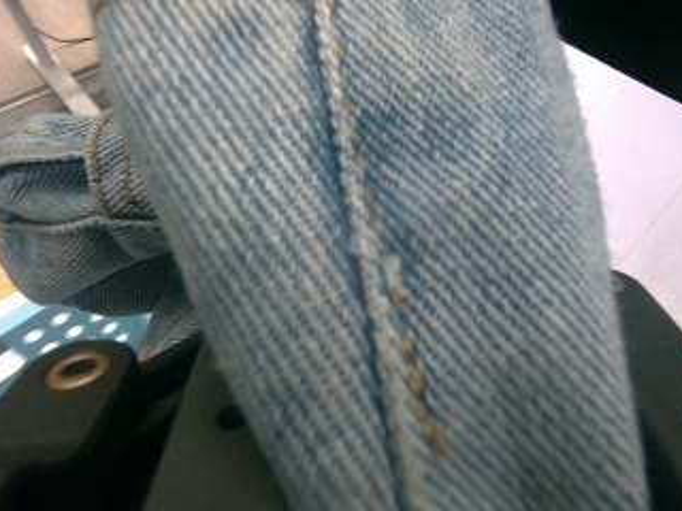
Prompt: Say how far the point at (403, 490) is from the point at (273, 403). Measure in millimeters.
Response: ~18 millimeters

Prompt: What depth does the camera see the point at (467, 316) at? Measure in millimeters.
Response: ~55 millimeters

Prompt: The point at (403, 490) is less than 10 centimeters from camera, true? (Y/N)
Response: Y

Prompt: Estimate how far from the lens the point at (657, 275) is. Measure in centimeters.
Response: ~36.4 centimeters

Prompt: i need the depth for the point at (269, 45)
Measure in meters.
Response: ~0.058 meters

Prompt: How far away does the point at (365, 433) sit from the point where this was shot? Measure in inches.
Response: ~2.1 inches

